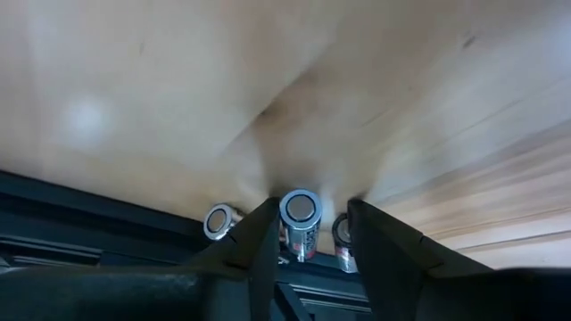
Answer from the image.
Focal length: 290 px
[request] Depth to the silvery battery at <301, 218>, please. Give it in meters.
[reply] Somewhere near 0.099 m.
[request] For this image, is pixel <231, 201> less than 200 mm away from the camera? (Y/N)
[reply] Y.
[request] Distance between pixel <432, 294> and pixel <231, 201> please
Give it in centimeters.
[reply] Estimated: 7.8 cm.
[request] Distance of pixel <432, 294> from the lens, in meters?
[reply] Somewhere near 0.053 m.
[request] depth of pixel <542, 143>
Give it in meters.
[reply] It's about 0.063 m away.
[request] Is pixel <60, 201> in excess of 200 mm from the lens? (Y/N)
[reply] N.
